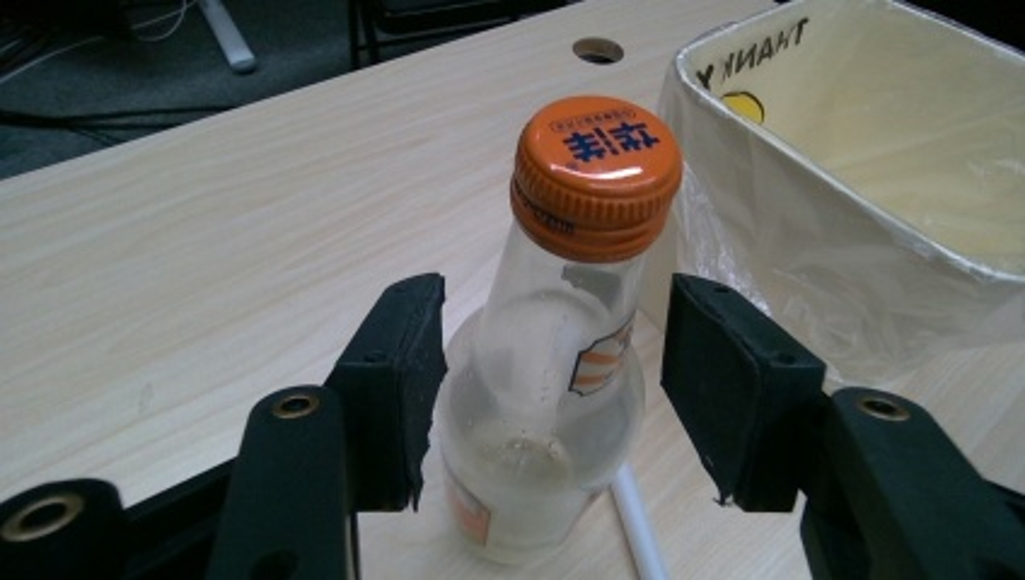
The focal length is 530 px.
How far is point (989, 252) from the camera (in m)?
0.265
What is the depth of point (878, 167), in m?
0.307
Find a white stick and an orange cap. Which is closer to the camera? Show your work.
White stick: pixel (627, 499), depth ≈ 24.7 cm
Orange cap: pixel (600, 160), depth ≈ 7.3 cm
Compare the depths: 7.3 < 24.7
Closer to the camera: orange cap
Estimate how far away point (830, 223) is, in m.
0.184
